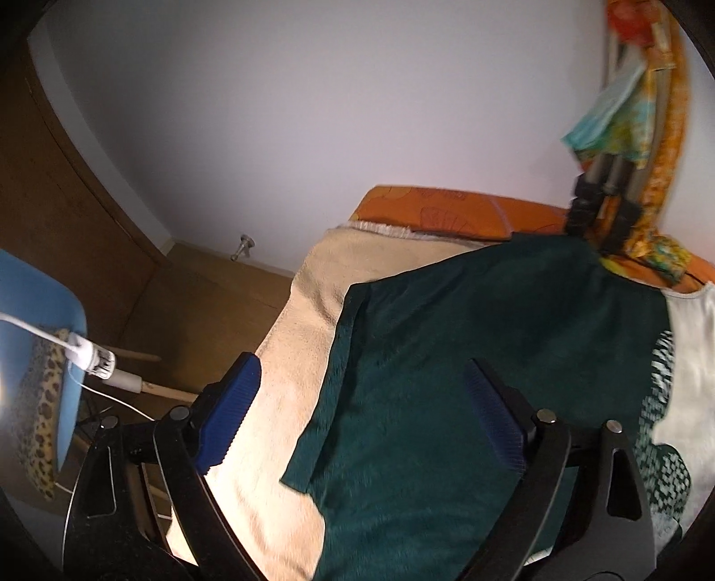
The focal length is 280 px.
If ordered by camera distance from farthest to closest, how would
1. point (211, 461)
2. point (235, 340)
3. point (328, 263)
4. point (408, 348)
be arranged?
point (235, 340) > point (328, 263) > point (408, 348) > point (211, 461)

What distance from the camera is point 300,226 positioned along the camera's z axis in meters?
0.536

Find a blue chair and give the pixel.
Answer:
(39, 298)

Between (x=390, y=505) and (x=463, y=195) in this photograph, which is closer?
(x=390, y=505)

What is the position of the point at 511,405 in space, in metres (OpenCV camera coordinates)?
(0.051, 0.036, 0.071)

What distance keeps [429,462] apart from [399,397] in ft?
0.165

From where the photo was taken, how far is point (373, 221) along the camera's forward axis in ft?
0.977

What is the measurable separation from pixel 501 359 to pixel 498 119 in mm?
228

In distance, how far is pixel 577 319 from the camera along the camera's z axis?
0.152 m

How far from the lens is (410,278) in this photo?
22.2cm

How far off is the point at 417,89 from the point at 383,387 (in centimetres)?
28.0

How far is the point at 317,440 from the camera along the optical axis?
17.1cm

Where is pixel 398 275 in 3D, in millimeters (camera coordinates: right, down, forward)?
(40, -15, 228)

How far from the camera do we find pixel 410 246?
0.243m

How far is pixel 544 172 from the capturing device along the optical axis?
22.5 cm

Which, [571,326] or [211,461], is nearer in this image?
[211,461]

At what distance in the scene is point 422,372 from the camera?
17.8 cm

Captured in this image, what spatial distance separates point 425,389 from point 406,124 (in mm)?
269
